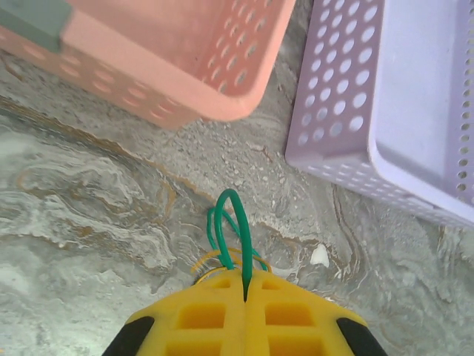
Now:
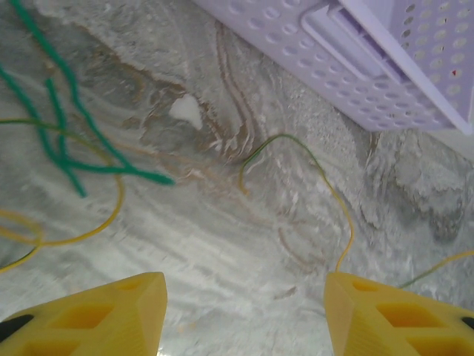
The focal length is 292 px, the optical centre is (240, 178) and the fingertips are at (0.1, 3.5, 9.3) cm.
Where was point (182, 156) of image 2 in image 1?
[319, 289]
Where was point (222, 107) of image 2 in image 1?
[340, 244]
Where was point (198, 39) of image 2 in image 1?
[323, 200]
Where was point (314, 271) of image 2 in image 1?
[406, 352]
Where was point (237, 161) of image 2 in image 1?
[351, 281]
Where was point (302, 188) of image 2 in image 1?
[393, 287]
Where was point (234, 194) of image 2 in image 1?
[351, 307]
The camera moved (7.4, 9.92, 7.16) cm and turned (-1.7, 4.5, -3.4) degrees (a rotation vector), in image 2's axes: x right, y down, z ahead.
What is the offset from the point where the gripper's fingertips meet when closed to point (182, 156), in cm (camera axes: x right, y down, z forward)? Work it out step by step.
In image 1: (319, 289)
Lens distortion: small
With the camera's turn undone = (319, 289) rotated by (1.7, -4.5, 3.4) degrees = (288, 281)
Disparity in y = 281 - 156 = 125 px
Pixels from centre = 281 - 178 = 103 px
Depth = (focal length × move down - pixels from centre × move ahead) / disparity = (292 × 9.92 - 103 × 7.16) / 125 = (2896.64 - 737.48) / 125 = 2159.16 / 125 = 17.3 cm
Right of the camera = (x - centre x) × depth / focal length = (182 - 240) × 17.3 / 292 = -3.4 cm
Down from the camera = (y - centre y) × depth / focal length = (156 - 178) × 17.3 / 292 = -1.3 cm
From the fingertips = (right, down, depth) - fingertips = (-3.4, -1.3, 17.3) - (0.1, 3.5, 9.3) = (-3.5, -4.8, 8.0) cm
Is that point where the fingertips would close? no
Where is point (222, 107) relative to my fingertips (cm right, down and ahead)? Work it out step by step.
In image 1: (340, 244)
Lens distortion: small
With the camera's turn undone = (340, 244) rotated by (1.7, -4.5, 3.4) degrees = (311, 239)
Disparity in y = 239 - 107 = 132 px
Pixels from centre = 239 - 178 = 61 px
Depth = (focal length × move down - pixels from centre × move ahead) / disparity = (292 × 9.92 - 61 × 7.16) / 132 = (2896.64 - 436.76) / 132 = 2459.88 / 132 = 18.6 cm
Right of the camera = (x - centre x) × depth / focal length = (222 - 240) × 18.6 / 292 = -1.1 cm
Down from the camera = (y - centre y) × depth / focal length = (107 - 178) × 18.6 / 292 = -4.5 cm
From the fingertips = (right, down, depth) - fingertips = (-1.1, -4.5, 18.6) - (0.1, 3.5, 9.3) = (-1.2, -8.0, 9.3) cm
Is that point where the fingertips would close? no
